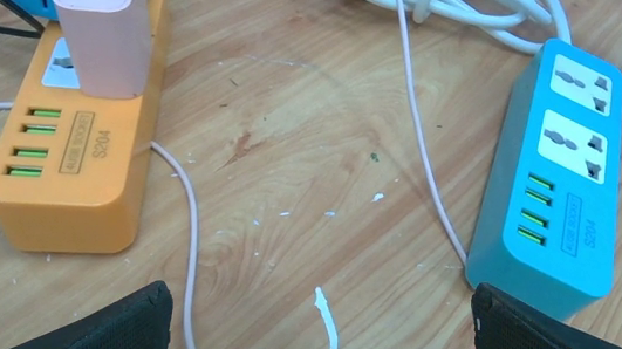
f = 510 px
Distance of the pink plug from the gripper fingertips? Tell me briefly.
About 12.8 cm straight-line.
What forward distance along the gripper's axis separates the fingertips from the orange power strip? Tell me briefly.
Around 5.3 cm to go.
What side-to-side motion aligns the claw with the orange power strip? Tell me briefly.
Looks like 9.5 cm to the left.
